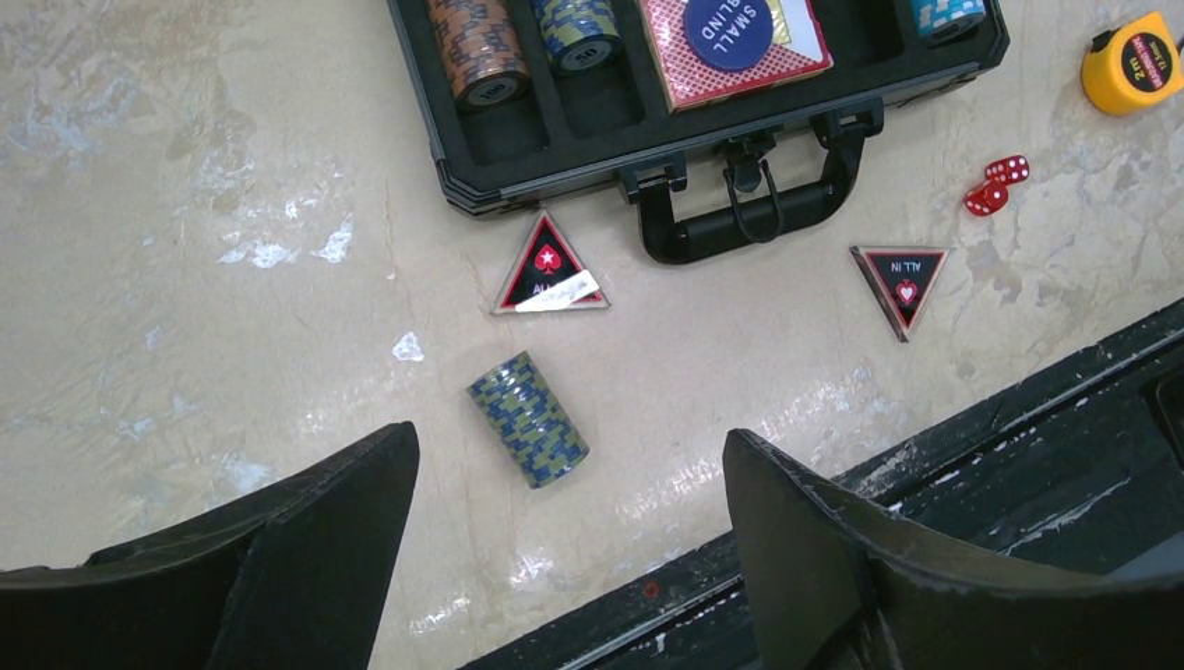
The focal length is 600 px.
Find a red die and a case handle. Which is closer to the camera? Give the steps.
Red die: at (1004, 170), depth ~ 38.9 cm
Case handle: at (754, 222), depth ~ 35.2 cm
Compare the depths: 35.2 < 38.9
Closer to the camera: case handle
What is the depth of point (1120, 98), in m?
0.399
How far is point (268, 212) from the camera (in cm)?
33.2
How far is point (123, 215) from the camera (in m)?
0.321
